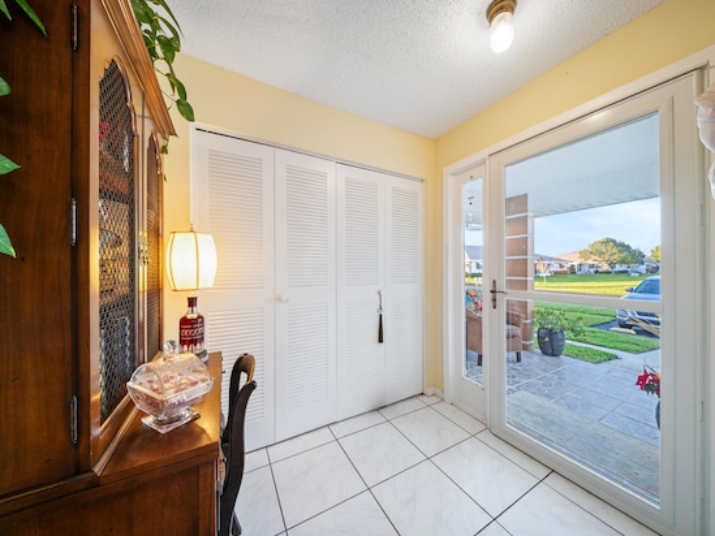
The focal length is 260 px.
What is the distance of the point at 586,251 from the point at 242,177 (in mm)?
2282

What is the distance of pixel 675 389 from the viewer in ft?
3.98

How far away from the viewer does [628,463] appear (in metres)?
1.40

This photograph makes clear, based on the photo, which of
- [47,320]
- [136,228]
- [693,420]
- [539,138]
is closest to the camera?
[47,320]

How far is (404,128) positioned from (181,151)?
1.81 metres

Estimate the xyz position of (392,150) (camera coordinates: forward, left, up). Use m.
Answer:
(2.42, -0.34, 1.09)

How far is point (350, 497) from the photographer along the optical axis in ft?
4.83

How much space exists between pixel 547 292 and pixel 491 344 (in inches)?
22.8

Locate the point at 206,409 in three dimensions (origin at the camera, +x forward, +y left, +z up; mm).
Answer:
(879, 492, -464)

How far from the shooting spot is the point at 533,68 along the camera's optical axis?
1.67m

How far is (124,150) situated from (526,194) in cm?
224

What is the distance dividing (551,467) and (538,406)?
0.35m

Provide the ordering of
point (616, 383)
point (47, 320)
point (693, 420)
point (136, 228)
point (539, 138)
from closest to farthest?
1. point (47, 320)
2. point (136, 228)
3. point (693, 420)
4. point (616, 383)
5. point (539, 138)

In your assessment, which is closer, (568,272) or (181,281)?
(181,281)

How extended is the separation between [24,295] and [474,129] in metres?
2.65

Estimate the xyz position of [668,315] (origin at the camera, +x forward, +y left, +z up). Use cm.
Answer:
(124, -154, -23)

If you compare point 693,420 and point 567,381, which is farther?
point 567,381

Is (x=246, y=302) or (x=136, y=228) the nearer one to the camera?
(x=136, y=228)

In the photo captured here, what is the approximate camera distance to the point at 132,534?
62 cm

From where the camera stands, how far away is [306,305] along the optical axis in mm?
2064

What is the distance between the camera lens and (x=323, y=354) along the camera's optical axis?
6.98 feet

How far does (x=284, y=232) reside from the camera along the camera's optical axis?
6.46 feet

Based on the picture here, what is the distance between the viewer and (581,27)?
4.56 ft
